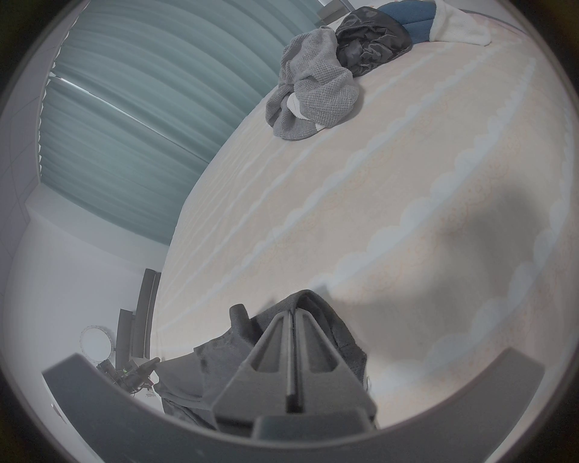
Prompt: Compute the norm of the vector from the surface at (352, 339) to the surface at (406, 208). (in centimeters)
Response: 9 centimeters

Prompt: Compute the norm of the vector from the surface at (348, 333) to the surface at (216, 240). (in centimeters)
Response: 27 centimeters

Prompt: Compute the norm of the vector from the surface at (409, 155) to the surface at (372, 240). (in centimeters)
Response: 8 centimeters

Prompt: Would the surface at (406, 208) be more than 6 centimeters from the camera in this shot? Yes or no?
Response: yes

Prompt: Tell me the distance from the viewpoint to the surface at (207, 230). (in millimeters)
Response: 362 millimeters

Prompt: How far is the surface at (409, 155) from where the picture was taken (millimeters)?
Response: 98 millimeters

